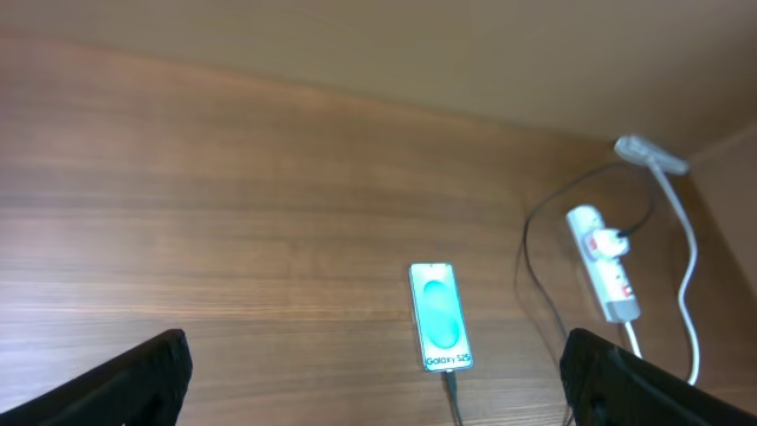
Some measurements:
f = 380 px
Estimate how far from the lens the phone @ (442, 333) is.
Approx. 51.4cm
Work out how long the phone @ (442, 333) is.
Approx. 14.4cm
